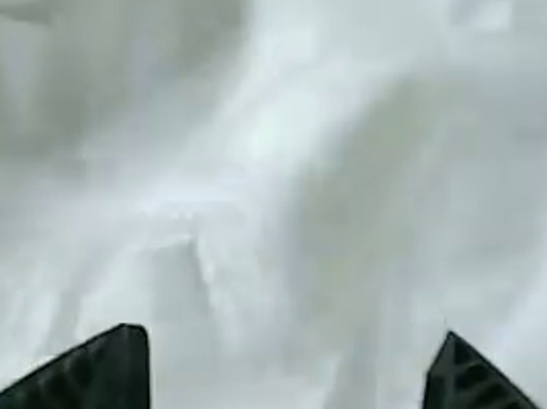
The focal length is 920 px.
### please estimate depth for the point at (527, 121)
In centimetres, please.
22.9 cm.

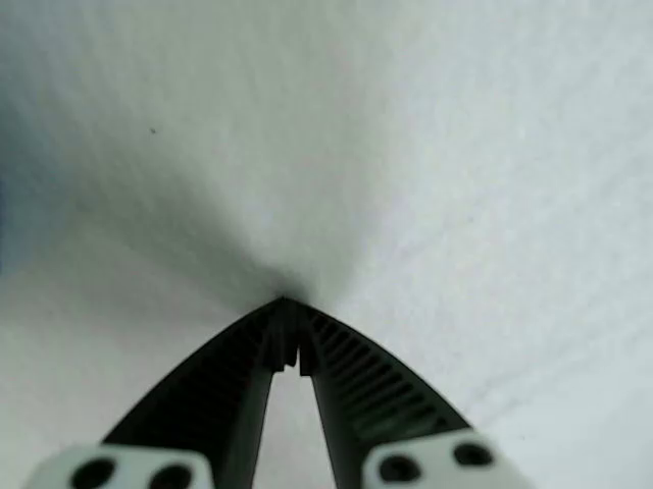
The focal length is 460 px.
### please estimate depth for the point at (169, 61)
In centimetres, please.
10.6 cm.

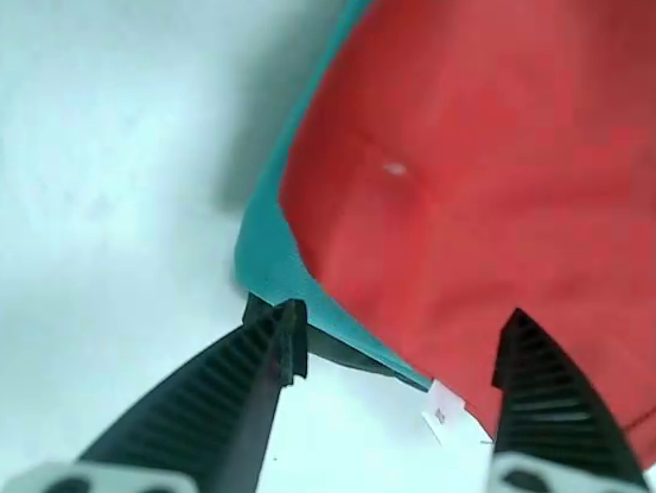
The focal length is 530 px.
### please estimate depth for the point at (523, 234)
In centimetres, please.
19.3 cm.

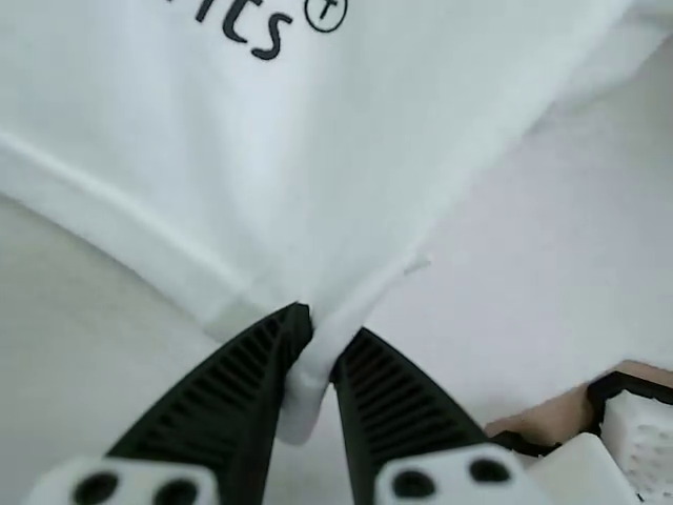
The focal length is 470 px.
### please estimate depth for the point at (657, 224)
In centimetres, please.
18.1 cm.

